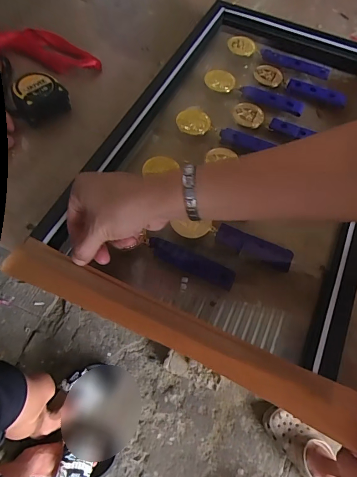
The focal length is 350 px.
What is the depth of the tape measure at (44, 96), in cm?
50.0
